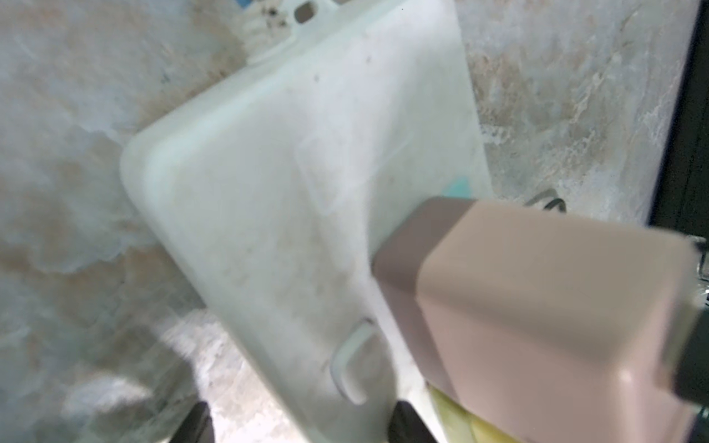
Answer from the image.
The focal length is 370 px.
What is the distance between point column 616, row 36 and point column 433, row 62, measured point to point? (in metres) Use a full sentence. Going straight from point column 616, row 36 to point column 433, row 62 covers 0.199 m.
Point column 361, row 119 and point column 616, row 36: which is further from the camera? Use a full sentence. Given point column 361, row 119 and point column 616, row 36, the farther one from the lens is point column 616, row 36.
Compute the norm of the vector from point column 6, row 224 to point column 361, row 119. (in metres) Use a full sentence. The vector from point column 6, row 224 to point column 361, row 119 has a length of 0.071 m.
